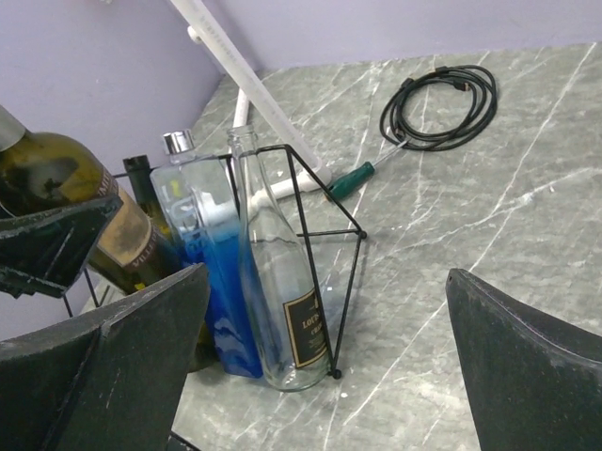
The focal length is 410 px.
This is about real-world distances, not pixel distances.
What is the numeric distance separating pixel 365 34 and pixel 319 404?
2.034ft

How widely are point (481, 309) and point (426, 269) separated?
0.42 m

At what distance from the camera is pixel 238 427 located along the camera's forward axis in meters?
0.54

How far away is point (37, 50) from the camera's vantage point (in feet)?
2.41

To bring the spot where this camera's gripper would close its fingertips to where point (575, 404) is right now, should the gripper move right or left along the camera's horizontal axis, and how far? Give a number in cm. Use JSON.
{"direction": "right", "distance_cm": 3.6}

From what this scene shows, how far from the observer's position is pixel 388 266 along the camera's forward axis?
0.54 meters

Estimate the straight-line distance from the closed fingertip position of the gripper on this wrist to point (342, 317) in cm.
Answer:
38.4

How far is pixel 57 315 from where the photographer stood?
2.708ft

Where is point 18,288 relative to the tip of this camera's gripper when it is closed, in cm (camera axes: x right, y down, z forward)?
(-20.8, 2.7, 15.8)

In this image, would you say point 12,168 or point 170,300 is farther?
point 12,168

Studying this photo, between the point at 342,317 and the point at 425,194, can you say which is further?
the point at 425,194

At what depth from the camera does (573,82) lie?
0.53 metres

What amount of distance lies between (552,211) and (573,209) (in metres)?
0.02

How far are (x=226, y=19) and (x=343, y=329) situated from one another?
2.296 ft

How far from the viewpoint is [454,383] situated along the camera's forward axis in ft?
1.41

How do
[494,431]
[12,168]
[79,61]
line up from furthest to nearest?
[79,61] > [12,168] > [494,431]

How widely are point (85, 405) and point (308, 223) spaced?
0.57 meters

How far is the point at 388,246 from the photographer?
0.55m

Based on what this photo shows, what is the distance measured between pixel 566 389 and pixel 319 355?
417mm

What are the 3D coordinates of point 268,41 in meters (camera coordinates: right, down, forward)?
(-0.067, -0.388, 0.867)

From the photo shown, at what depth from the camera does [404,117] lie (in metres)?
0.65

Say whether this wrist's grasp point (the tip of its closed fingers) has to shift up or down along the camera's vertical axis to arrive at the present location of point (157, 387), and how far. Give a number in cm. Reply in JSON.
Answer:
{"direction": "down", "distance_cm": 2.5}

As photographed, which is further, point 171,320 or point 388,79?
point 388,79

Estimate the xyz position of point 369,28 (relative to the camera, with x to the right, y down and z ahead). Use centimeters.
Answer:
(12.2, -35.1, 71.5)

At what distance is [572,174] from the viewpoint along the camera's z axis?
1.539 ft

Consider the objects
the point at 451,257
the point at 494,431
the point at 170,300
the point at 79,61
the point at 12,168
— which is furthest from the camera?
the point at 79,61

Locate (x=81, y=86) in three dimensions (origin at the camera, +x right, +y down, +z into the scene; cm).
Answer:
(-40.6, -25.8, 79.6)
